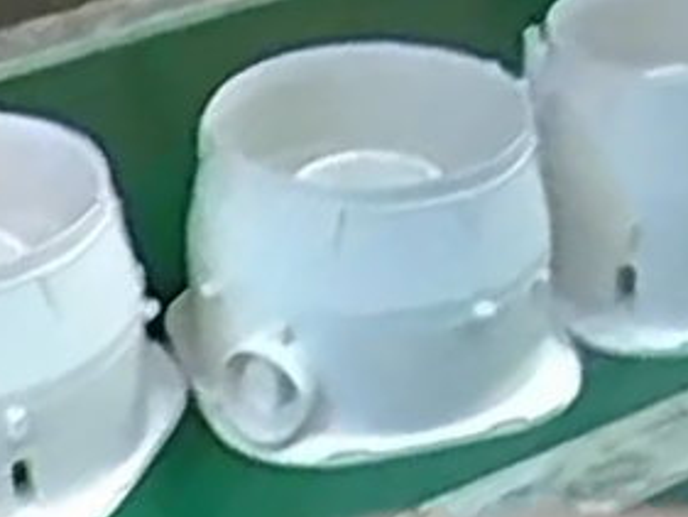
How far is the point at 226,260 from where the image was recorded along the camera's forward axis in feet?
2.17

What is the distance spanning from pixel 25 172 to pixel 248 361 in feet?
0.33

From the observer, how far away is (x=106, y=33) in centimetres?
97.3

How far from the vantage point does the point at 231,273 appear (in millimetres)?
660

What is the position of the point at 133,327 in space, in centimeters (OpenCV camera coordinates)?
(-7.1, 2.3, 65.7)

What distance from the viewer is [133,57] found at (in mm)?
1095

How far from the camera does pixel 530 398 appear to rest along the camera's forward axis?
0.68m

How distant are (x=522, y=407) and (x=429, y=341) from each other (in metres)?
0.04

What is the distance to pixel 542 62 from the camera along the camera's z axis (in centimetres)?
73.2

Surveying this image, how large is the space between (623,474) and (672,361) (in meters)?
0.08

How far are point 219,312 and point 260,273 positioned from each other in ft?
0.09

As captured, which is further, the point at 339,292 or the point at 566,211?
the point at 566,211

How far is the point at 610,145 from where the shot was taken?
2.311 ft

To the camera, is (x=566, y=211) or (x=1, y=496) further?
(x=566, y=211)

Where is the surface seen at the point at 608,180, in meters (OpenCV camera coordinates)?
(0.092, -0.027, 0.705)

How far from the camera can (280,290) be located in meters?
0.65

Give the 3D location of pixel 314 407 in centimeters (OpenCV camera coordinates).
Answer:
(-1.0, 5.1, 66.4)

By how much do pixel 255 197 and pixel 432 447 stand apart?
10.5 centimetres

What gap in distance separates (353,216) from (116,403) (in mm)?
101

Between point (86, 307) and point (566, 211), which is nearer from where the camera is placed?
point (86, 307)

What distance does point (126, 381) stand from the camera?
25.91 inches
